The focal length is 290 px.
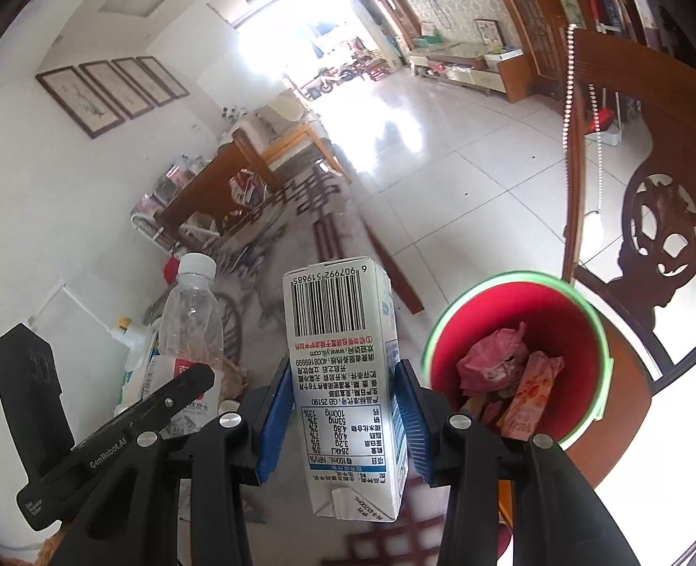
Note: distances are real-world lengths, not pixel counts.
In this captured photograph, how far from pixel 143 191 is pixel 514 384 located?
1.768 meters

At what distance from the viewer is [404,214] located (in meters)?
1.587

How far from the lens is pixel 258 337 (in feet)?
1.440

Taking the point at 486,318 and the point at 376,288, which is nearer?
the point at 376,288

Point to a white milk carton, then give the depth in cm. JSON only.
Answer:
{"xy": [344, 379], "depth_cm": 10.0}

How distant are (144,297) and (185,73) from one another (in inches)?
123.23

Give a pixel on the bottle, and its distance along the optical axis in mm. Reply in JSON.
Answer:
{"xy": [190, 327], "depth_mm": 183}

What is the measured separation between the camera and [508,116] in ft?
5.284

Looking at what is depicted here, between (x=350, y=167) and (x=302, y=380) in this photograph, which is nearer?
(x=302, y=380)

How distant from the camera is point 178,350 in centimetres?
17.5

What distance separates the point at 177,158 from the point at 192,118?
981 millimetres

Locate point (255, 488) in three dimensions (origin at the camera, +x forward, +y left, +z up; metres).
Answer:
(0.279, 0.116, -0.256)

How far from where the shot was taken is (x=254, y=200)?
1.635m

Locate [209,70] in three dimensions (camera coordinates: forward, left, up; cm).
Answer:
(250.3, 167.0, 263.1)

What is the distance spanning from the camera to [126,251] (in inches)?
39.09

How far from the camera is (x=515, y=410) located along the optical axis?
360mm

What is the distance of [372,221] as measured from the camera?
1707 millimetres

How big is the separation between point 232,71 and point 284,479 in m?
3.954

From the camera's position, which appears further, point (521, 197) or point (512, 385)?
point (521, 197)
